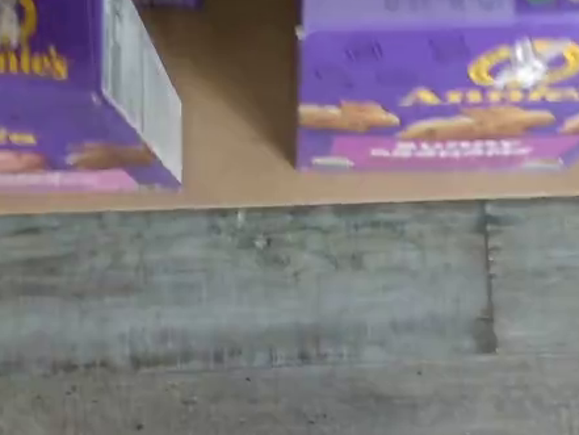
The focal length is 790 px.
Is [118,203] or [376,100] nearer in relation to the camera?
[376,100]

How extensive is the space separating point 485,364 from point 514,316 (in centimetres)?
3.4

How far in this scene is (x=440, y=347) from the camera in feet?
1.540

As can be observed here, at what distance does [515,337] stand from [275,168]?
0.181 meters

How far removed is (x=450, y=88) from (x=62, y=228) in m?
0.291

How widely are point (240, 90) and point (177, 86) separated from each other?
33mm

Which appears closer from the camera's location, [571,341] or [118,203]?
[118,203]

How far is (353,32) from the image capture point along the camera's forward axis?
22.0 centimetres

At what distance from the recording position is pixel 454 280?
1.559 ft

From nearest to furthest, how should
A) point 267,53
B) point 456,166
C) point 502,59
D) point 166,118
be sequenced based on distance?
point 502,59 < point 166,118 < point 456,166 < point 267,53

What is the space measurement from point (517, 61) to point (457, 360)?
26.3 cm

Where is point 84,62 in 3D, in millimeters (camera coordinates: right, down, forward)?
(-54, -41, 212)

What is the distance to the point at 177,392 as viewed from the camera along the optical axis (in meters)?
0.466

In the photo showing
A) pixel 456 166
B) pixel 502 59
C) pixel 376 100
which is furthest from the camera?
pixel 456 166

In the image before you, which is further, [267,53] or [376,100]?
[267,53]

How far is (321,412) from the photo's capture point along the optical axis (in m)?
0.464

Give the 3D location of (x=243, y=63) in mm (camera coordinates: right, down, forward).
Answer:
(-24, -80, 420)

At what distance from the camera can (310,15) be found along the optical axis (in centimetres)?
21.6

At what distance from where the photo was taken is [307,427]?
0.462 meters

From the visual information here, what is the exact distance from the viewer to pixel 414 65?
245 millimetres

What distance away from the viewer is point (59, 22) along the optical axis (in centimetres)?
21.2

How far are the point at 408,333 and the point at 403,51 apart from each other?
0.266 meters

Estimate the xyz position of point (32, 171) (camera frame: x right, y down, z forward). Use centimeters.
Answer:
(-10.4, -1.8, 32.4)
